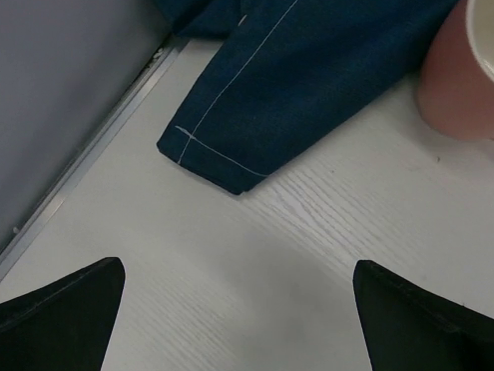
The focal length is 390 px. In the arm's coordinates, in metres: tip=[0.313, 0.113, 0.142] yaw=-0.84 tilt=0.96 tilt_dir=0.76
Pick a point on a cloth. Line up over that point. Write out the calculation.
Cloth: pixel (317, 47)
Spot straight below the gripper: (252, 260)
Offset right in the picture ≈ 0.042 m
Offset up in the picture ≈ 0.134 m
Picture right, in the arm's axes = (cos(yaw), sin(yaw)) = (cos(-0.84), sin(-0.84)) = (0.667, -0.745)
Picture up, in the arm's axes = (-sin(yaw), cos(yaw)) = (0.745, 0.667)
Move = offset right × picture right + offset up × picture up = 0.042 × (0.667, -0.745) + 0.134 × (0.745, 0.667) = (0.128, 0.058) m
Goal = tip + move = (0.313, 0.113) + (0.128, 0.058) = (0.441, 0.171) m
Length of the move = √(0.128² + 0.058²) = 0.141 m
Already lined up (within 0.02 m)? 0.141 ≥ 0.02, so no
